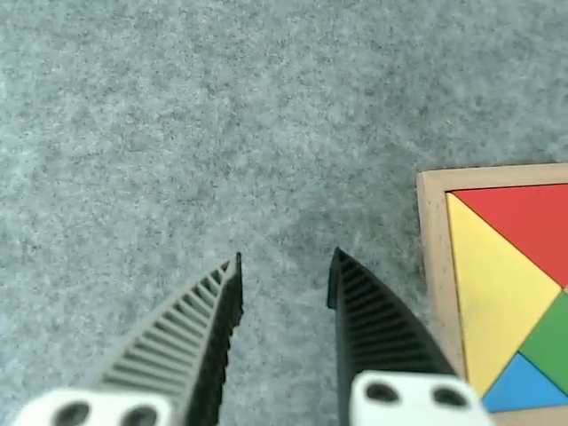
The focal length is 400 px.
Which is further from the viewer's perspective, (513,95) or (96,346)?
(513,95)

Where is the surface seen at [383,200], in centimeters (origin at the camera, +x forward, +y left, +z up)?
(19.5, -4.9, 0.7)

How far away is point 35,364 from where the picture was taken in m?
0.176

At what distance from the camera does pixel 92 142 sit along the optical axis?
0.189m

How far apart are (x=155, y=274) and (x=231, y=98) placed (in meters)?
0.092

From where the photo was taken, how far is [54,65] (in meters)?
0.195

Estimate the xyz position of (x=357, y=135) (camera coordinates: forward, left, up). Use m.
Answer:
(0.200, -0.037, 0.039)

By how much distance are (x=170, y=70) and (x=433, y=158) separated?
13.7cm

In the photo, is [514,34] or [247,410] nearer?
[247,410]

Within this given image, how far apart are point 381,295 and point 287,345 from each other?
0.289ft

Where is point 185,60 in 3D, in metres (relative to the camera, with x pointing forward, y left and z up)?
(0.198, 0.048, 0.075)

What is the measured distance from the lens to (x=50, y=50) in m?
0.196

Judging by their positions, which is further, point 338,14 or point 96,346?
point 338,14

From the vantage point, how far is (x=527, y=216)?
0.190 m

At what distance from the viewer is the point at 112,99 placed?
0.193m

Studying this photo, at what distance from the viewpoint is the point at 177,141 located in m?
0.192

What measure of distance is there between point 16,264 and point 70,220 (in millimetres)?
30

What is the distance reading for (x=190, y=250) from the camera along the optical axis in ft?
0.610

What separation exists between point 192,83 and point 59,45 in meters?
0.068

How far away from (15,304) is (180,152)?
100 millimetres

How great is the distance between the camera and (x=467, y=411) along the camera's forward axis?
0.071 metres
